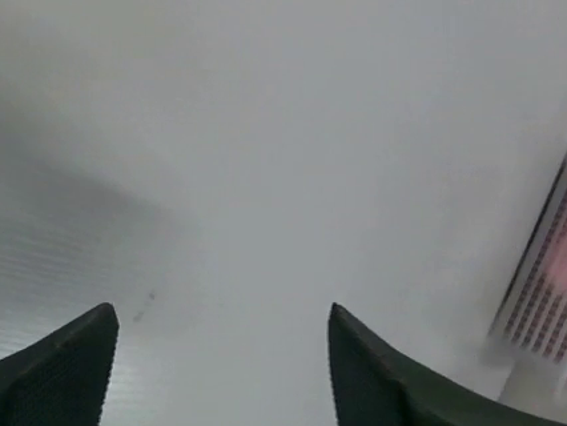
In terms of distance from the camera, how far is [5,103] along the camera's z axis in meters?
0.185

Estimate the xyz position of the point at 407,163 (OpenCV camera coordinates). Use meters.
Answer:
(0.094, -0.037, 0.410)

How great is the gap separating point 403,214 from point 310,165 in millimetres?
136

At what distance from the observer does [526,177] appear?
621mm

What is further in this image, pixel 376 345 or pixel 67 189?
pixel 67 189

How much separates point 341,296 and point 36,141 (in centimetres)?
26.0

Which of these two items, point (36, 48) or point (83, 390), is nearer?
point (83, 390)

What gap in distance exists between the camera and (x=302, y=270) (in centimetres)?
35.0

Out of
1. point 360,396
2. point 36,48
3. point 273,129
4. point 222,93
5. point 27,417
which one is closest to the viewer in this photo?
point 27,417

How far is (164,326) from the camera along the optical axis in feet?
0.895

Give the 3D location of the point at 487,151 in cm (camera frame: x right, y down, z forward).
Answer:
(19.1, -5.7, 51.5)

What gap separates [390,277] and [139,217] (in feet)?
0.865

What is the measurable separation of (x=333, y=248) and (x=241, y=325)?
9.0 centimetres

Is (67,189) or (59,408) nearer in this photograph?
(59,408)

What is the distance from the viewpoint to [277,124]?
0.293 m

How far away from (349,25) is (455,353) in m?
0.456

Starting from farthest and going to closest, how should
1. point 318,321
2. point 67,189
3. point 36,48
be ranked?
point 318,321
point 67,189
point 36,48

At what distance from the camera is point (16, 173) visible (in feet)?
0.638

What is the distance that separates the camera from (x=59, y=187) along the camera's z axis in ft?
0.685

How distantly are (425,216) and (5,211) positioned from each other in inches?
13.78

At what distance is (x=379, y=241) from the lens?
415 millimetres

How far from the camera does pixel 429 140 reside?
16.70 inches

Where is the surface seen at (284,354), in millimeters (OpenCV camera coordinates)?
(0, 100, 363)
